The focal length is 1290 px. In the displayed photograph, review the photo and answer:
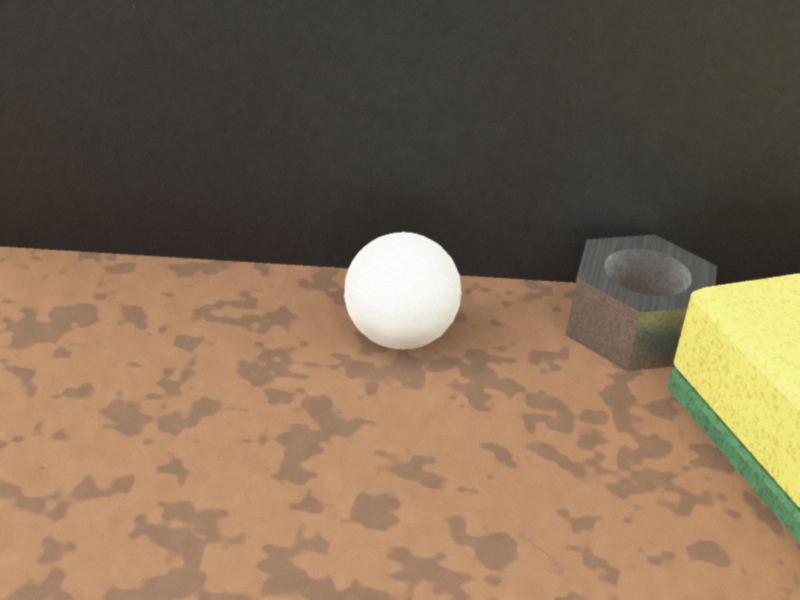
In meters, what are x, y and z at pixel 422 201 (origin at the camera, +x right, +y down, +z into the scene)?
(0.006, -0.024, 0.319)

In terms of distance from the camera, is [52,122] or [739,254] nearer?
[52,122]

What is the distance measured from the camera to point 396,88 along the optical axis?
302 mm

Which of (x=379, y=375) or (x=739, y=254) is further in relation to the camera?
(x=739, y=254)

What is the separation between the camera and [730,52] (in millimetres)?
298

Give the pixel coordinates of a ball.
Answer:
(402, 291)

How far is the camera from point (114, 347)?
0.293 meters

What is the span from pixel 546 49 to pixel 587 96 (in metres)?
0.016

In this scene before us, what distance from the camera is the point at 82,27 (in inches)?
11.49

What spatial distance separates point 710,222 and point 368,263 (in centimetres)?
9.3

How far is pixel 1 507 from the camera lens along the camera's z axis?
0.248m

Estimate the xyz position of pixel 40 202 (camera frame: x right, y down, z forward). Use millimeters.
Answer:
(-89, -24, 317)

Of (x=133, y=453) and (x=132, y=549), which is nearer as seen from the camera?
(x=132, y=549)

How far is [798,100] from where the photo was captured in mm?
306

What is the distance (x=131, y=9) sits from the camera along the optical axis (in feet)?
0.950

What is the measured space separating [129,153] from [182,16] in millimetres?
38

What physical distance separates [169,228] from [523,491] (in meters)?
0.116

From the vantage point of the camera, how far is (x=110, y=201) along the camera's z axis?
31.7 centimetres
